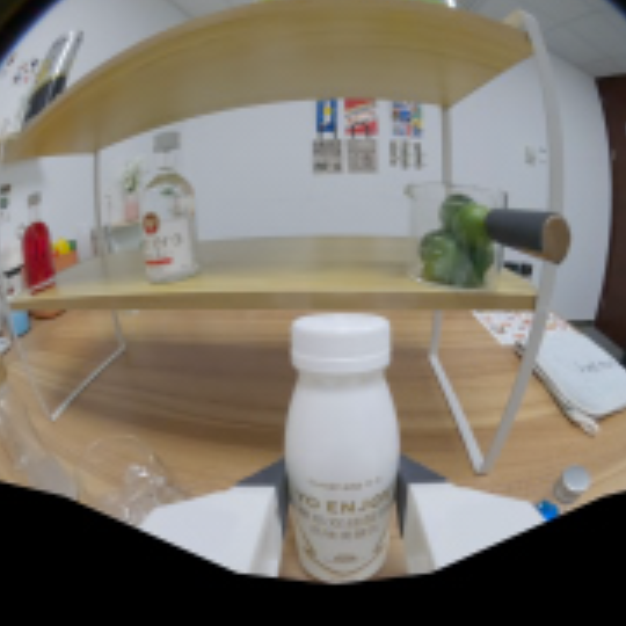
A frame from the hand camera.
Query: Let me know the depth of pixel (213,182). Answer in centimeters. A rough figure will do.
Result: Around 189 cm.
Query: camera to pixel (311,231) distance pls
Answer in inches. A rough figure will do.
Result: Somewhere near 77 in.
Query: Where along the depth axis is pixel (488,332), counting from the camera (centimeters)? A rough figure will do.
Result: It's 44 cm away.
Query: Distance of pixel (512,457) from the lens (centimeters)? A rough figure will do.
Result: It's about 21 cm away.
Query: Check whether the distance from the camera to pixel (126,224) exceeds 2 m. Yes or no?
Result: no
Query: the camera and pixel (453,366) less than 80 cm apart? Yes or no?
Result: yes
